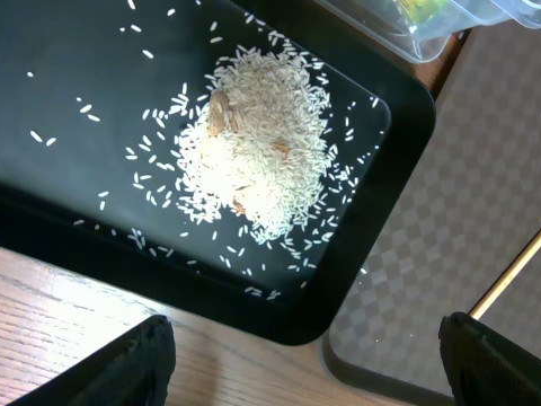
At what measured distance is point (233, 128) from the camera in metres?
0.241

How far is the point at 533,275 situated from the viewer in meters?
0.311

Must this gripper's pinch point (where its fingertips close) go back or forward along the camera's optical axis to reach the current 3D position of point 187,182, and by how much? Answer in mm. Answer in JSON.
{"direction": "forward", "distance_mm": 148}

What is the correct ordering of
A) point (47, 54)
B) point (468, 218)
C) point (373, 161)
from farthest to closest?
point (468, 218) > point (373, 161) > point (47, 54)

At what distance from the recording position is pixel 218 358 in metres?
0.276

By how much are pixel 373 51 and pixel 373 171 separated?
3.27 inches

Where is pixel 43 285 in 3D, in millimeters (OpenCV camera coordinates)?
(-143, 52, 244)

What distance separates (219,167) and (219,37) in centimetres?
8.0

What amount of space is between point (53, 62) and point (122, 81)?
3.6cm

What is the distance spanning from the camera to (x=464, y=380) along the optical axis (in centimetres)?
8.0

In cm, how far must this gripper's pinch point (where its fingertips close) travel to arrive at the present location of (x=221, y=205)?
16.3

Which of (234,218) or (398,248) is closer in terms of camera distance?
(234,218)

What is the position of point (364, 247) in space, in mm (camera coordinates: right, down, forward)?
(66, 31, 253)

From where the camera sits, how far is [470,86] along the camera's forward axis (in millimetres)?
264

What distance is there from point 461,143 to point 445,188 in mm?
37

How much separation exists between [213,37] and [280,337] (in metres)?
0.195

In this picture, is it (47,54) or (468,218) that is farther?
(468,218)

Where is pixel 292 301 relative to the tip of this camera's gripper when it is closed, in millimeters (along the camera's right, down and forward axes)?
(9, 40, 178)

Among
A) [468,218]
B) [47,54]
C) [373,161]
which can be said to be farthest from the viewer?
[468,218]

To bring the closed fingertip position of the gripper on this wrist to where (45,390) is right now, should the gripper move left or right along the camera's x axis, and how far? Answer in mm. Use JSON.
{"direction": "left", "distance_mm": 45}

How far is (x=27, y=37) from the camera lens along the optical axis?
0.214 m

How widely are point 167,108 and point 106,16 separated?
59 mm

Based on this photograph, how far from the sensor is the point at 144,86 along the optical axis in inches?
8.98

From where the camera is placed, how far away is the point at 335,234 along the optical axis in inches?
10.58

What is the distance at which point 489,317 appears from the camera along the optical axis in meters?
0.311

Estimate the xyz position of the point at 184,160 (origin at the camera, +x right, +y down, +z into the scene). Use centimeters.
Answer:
(-5.4, -2.7, 24.0)
